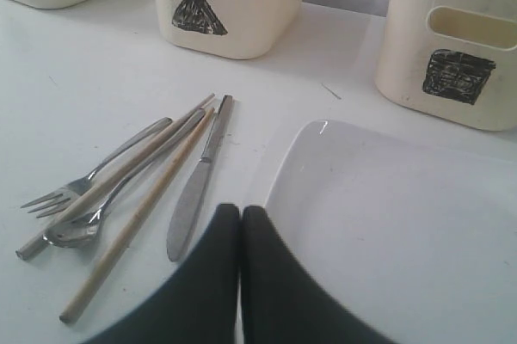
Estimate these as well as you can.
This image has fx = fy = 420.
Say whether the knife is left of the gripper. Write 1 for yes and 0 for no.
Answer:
1
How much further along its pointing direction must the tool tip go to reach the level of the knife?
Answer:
20.3 centimeters
